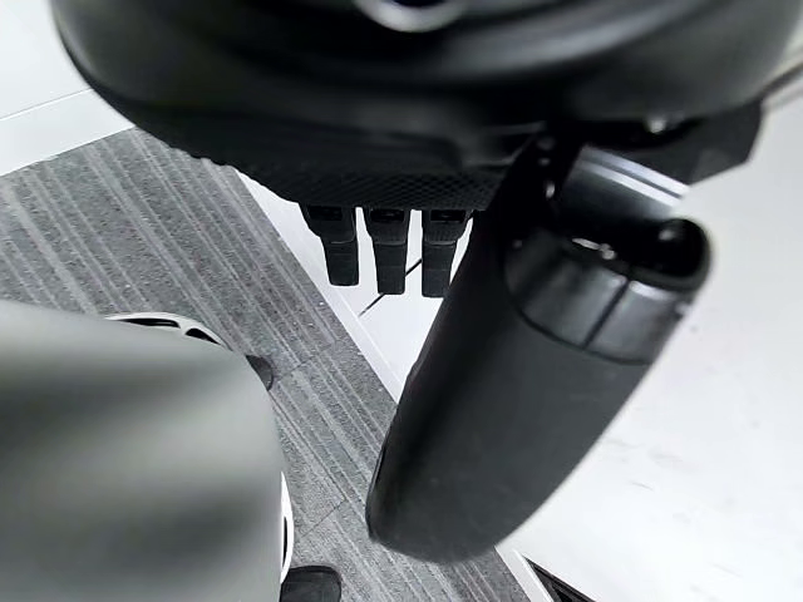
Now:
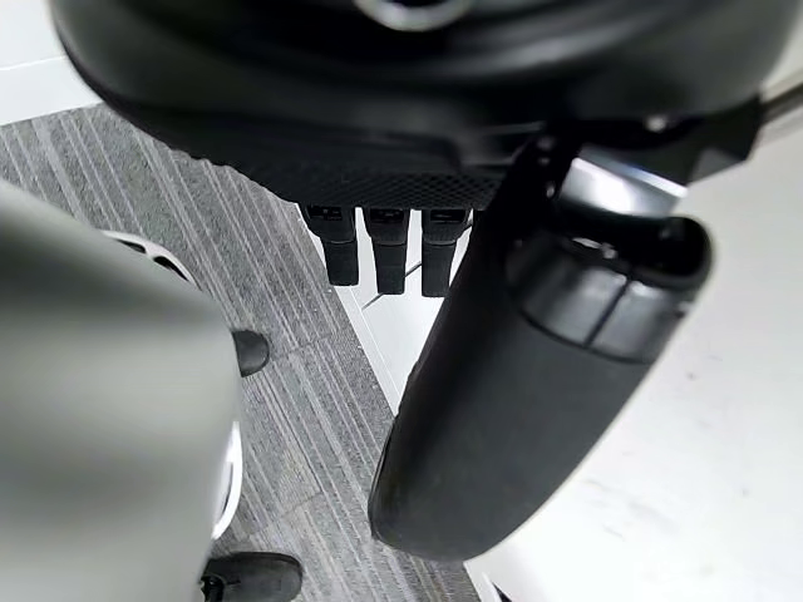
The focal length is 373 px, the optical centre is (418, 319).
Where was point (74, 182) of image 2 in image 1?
[48, 236]
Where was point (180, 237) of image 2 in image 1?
[164, 275]
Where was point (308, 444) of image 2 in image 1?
[325, 456]
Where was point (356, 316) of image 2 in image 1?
[353, 324]
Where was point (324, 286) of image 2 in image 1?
[315, 300]
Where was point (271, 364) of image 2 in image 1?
[277, 384]
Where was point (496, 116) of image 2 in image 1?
on the gripper
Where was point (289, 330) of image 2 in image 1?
[288, 348]
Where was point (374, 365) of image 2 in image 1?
[377, 369]
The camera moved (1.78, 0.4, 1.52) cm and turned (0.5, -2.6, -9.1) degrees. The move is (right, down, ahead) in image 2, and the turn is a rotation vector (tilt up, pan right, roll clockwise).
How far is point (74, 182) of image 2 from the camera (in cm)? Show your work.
Match in image 1: (48, 236)
Lens distortion: small
Without the rotation = (48, 236) rotated by (-0.5, 2.6, 9.1) degrees = (97, 189)
Shift in x = 97 - 74 = 23 px
Pixels from centre = 97 - 418 = -321 px
Depth = (focal length * move right - pixels from centre * move ahead) / shift = (373 * 1.78 - (-321) * 1.52) / 23 = (663.94 - (-487.92)) / 23 = 1151.86 / 23 = 50.1 cm
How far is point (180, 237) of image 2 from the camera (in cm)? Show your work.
Match in image 1: (164, 275)
Lens distortion: small
Without the rotation = (164, 275) rotated by (-0.5, 2.6, 9.1) degrees = (198, 242)
Shift in x = 198 - 180 = 18 px
Pixels from centre = 198 - 418 = -220 px
Depth = (focal length * move right - pixels from centre * move ahead) / shift = (373 * 1.78 - (-220) * 1.52) / 18 = (663.94 - (-334.4)) / 18 = 998.34 / 18 = 55.5 cm
